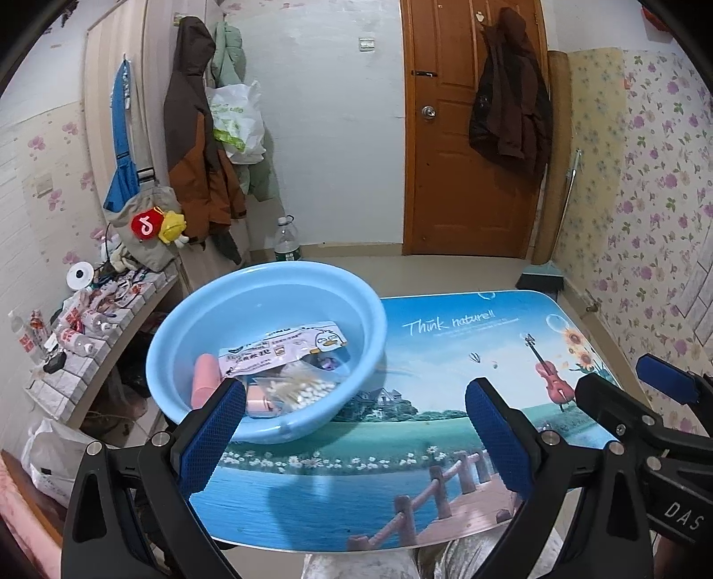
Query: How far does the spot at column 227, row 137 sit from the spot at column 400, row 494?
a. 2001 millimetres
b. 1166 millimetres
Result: b. 1166 millimetres
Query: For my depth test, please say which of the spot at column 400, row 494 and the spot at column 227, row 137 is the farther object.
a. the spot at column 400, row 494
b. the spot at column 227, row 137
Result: b. the spot at column 227, row 137
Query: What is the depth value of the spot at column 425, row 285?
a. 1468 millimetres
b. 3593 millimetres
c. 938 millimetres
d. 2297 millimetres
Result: a. 1468 millimetres
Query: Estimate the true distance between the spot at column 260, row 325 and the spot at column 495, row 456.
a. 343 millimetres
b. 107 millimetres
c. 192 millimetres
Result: a. 343 millimetres
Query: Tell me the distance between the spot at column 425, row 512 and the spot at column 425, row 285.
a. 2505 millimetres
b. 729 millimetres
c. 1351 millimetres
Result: c. 1351 millimetres
